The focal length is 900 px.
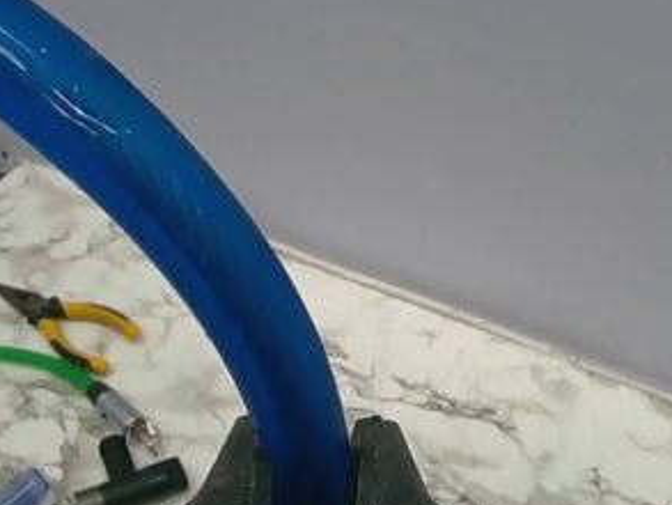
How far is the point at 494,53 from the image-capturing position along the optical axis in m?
0.56

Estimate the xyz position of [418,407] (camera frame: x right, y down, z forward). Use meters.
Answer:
(0.061, 0.115, 0.660)

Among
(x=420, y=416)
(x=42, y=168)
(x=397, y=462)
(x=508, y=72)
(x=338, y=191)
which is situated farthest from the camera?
(x=42, y=168)

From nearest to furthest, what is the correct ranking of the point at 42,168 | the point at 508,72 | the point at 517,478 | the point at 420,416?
the point at 508,72 → the point at 517,478 → the point at 420,416 → the point at 42,168

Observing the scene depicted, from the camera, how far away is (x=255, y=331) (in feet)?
0.34

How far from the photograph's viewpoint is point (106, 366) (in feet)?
2.36

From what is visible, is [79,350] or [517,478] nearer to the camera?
[517,478]

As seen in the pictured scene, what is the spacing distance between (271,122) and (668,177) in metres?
0.31

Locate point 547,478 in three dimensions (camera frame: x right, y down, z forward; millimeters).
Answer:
(145, 155, 604)

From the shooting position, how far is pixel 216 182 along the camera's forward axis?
0.10 m

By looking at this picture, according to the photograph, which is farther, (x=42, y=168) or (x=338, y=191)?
(x=42, y=168)

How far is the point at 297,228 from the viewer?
0.78m

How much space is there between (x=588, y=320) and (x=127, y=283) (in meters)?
0.39

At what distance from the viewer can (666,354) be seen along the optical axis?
0.63 m

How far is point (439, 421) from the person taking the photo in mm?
649

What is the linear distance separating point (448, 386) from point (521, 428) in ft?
0.21

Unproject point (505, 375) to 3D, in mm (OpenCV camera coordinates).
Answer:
(129, 93, 672)

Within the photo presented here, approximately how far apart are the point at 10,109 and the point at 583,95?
1.604 feet

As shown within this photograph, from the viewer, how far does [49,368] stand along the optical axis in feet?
2.39

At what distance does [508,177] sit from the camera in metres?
0.61

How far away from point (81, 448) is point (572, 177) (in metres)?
0.40

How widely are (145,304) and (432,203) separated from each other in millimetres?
267

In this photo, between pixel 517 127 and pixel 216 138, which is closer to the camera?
pixel 517 127
